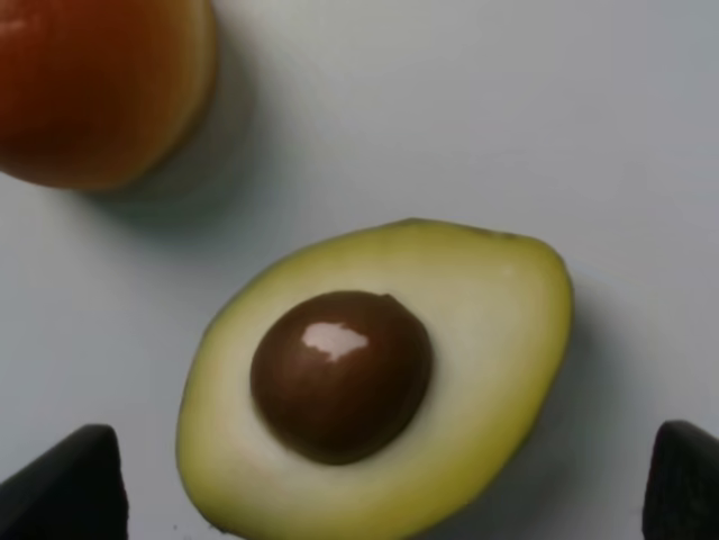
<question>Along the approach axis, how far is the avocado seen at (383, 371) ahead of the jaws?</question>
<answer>Approximately 0.019 m</answer>
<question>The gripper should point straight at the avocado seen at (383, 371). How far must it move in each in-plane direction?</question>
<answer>0.002 m to the right; 0.003 m up</answer>
